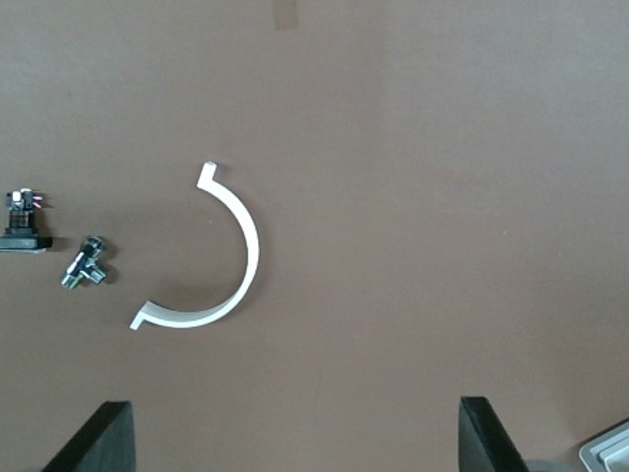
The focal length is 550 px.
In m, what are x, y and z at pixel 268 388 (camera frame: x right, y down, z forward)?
(-0.050, 0.169, 0.627)

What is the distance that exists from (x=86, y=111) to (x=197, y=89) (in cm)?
11.9

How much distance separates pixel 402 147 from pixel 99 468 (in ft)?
1.542

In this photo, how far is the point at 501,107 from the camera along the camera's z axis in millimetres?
544

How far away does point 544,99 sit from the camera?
539mm

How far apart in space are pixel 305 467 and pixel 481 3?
1.756 feet

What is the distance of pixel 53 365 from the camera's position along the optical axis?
634 millimetres

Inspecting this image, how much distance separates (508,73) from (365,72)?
142 mm

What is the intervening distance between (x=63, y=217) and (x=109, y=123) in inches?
4.48

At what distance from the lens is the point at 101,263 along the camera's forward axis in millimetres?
603

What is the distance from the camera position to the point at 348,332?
607mm

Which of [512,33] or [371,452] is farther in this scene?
[371,452]

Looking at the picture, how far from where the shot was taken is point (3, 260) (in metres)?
0.609

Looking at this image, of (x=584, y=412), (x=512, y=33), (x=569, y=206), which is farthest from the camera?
(x=584, y=412)

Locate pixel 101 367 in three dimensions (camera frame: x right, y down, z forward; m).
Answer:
(-0.236, 0.145, 0.631)

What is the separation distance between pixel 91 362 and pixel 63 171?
0.214 m

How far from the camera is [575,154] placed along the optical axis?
1.804ft

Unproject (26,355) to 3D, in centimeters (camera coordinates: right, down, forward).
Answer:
(-32.1, 13.3, 63.3)

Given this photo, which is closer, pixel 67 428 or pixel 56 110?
pixel 56 110

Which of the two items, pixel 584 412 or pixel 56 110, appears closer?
pixel 56 110

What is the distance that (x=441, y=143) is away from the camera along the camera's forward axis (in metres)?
0.556

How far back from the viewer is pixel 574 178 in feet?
1.822

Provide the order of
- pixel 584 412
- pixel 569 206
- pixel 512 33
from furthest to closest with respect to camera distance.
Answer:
pixel 584 412
pixel 569 206
pixel 512 33
